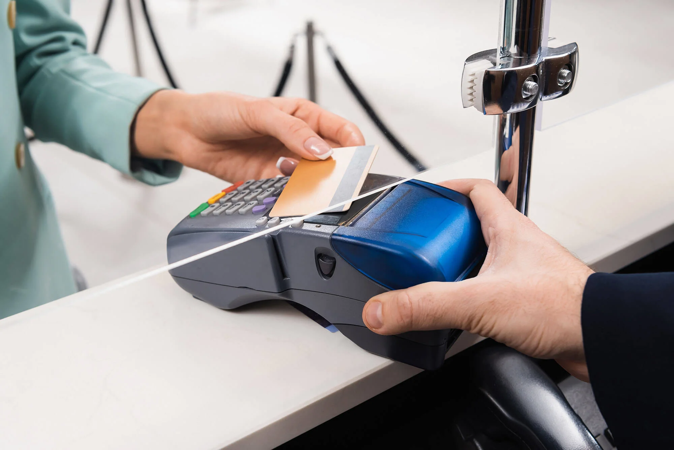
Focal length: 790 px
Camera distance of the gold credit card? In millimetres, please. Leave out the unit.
457
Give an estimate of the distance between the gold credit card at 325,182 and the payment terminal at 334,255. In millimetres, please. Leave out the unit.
43
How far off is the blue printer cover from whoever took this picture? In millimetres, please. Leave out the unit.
436
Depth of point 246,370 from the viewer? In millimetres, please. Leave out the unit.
464
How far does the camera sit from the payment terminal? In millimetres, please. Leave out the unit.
451
